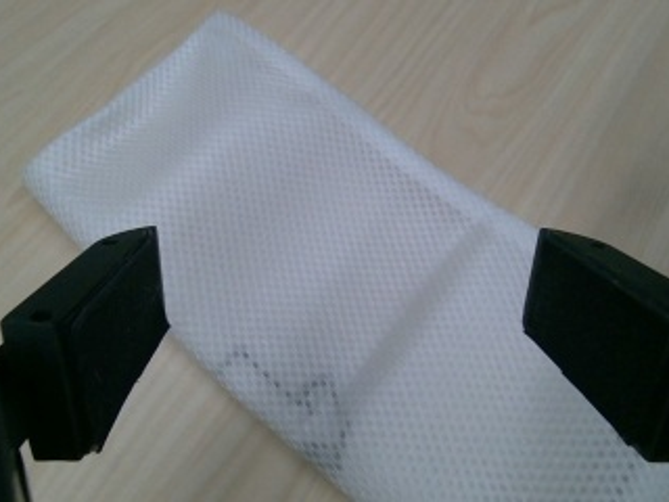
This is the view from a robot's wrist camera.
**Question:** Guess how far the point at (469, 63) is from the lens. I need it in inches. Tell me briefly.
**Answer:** Close to 11 inches.

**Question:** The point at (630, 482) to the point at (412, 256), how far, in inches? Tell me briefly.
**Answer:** 5 inches or so.

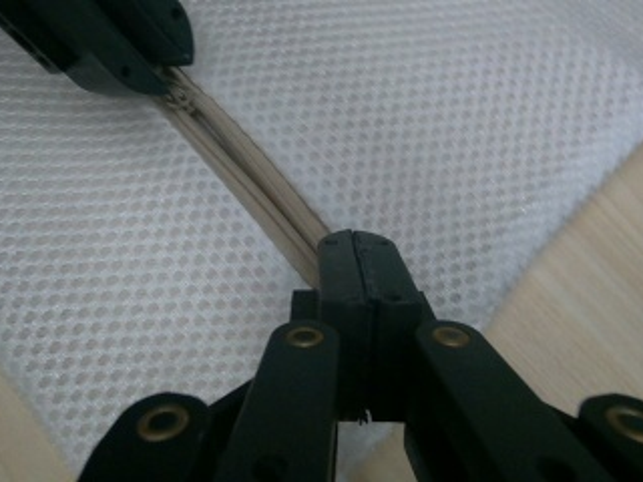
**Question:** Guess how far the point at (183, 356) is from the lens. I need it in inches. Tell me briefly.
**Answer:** Close to 4 inches.

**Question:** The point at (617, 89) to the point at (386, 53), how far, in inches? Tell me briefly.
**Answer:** 3 inches or so.

